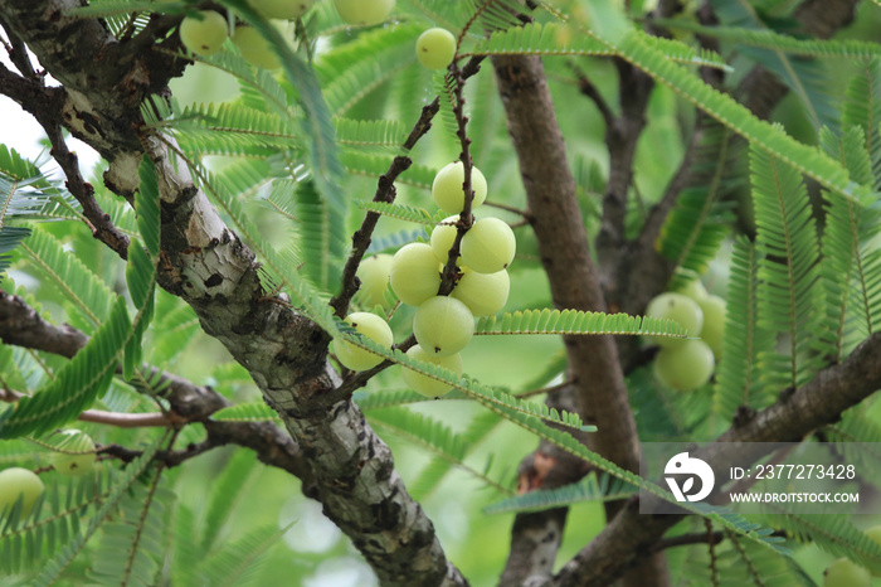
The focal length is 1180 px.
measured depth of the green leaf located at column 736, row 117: 40.2 cm
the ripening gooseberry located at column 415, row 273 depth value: 42.4 cm
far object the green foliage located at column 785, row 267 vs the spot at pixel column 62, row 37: The green foliage located at column 785, row 267
